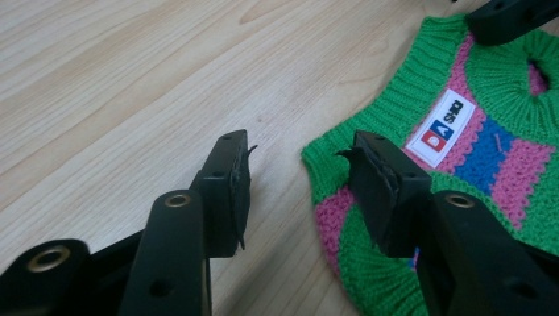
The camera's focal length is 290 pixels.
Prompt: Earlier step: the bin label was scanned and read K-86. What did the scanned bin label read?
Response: The bin label read K-86.

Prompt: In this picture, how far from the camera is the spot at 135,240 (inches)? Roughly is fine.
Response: 3 inches

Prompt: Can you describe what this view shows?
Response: A small knitted garment, mostly green with pink and blue patches, lies on a pale wood-grain surface. Black gripper fingers reach in from the bottom of the view, with one of them over the knit. Another dark mechanical part is at the top right.

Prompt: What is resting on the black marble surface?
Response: The surface is pale wood-grain, with knitwear on it.

